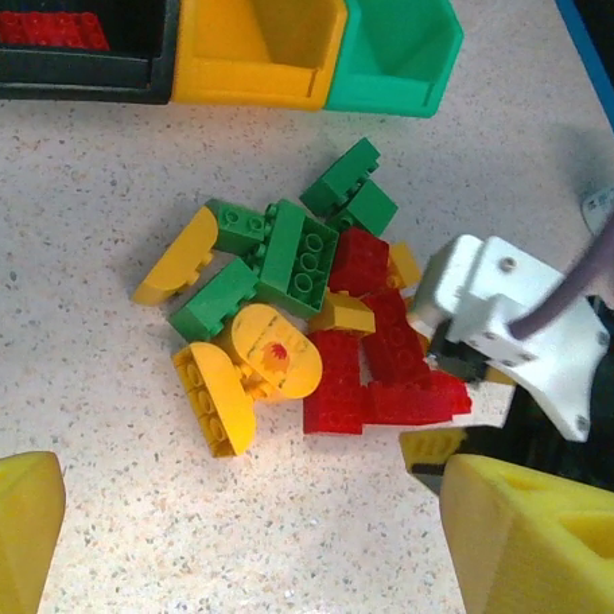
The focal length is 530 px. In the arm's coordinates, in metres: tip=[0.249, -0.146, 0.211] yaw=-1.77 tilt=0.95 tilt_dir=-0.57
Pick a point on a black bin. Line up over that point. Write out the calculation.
Black bin: pixel (63, 76)
Where the gripper would land: (68, 493)
Offset right in the picture ≈ -0.038 m
Offset up in the picture ≈ 0.218 m
Picture right, in the arm's axes = (cos(yaw), sin(yaw)) = (cos(-1.77), sin(-1.77)) = (-0.198, -0.980)
Picture up, in the arm's axes = (-sin(yaw), cos(yaw)) = (0.980, -0.198)
Move = offset right * picture right + offset up * picture up = -0.038 * (-0.198, -0.980) + 0.218 * (0.980, -0.198) = (0.221, -0.006) m
Goal = tip + move = (0.249, -0.146) + (0.221, -0.006) = (0.470, -0.152) m
Length of the move = sqrt(0.221^2 + (-0.006)^2) = 0.221 m
Lined up before moving (within 0.02 m)? 0.221 >= 0.02, so no
